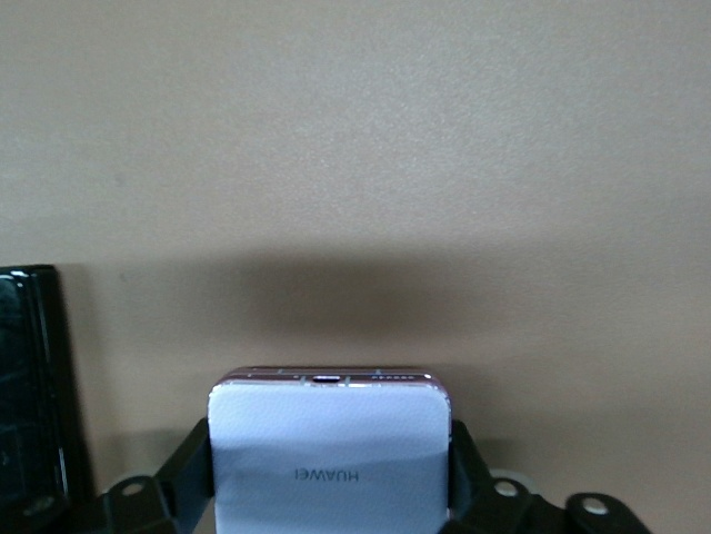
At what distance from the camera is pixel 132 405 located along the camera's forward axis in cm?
14.8

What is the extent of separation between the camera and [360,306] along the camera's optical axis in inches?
5.48

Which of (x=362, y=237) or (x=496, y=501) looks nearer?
(x=496, y=501)

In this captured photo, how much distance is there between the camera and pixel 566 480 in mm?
144

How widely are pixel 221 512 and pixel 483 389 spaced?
9.1 centimetres

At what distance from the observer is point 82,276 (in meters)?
0.14

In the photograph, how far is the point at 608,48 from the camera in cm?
12.5

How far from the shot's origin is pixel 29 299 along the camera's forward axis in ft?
0.44

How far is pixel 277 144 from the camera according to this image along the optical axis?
0.13 m

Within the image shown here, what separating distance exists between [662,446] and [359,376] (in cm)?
10.4

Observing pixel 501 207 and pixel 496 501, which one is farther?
pixel 501 207

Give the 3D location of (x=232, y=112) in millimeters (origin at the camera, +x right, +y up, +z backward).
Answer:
(-39, 49, -132)

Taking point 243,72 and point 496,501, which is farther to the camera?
point 243,72

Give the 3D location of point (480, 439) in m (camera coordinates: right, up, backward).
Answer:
(0.041, -0.056, -0.144)

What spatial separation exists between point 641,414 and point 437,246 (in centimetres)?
8.8

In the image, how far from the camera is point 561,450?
0.469 ft

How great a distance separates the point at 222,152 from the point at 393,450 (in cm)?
10.5
